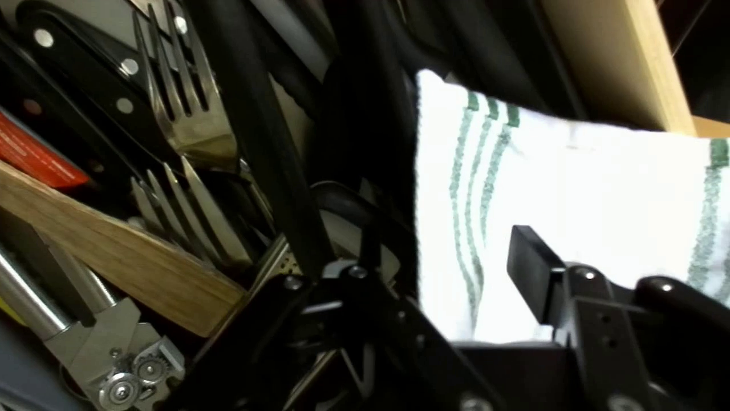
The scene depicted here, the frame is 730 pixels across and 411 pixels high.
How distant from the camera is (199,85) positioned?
0.614 feet

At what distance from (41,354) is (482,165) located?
0.266 metres

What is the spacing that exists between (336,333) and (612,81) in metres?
0.169

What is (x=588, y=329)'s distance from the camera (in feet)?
0.303

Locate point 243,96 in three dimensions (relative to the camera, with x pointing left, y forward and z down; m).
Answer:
(0.040, 0.133, -0.035)

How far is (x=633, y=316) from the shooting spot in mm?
112

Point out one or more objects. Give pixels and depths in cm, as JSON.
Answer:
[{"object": "wooden utensil", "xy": [114, 251], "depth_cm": 20.4}]

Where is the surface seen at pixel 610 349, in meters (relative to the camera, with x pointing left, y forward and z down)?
(-0.049, 0.085, 0.029)

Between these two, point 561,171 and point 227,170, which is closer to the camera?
point 561,171

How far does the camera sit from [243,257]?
216mm

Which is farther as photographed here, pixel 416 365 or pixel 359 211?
pixel 359 211

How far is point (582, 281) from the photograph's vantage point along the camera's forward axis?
0.121 meters

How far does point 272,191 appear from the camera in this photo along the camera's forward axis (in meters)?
0.153

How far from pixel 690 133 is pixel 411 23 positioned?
5.18 inches

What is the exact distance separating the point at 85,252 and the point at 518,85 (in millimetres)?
226

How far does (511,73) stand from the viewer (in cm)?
19.7

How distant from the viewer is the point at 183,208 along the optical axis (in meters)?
0.206

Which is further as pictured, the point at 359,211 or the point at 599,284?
the point at 359,211
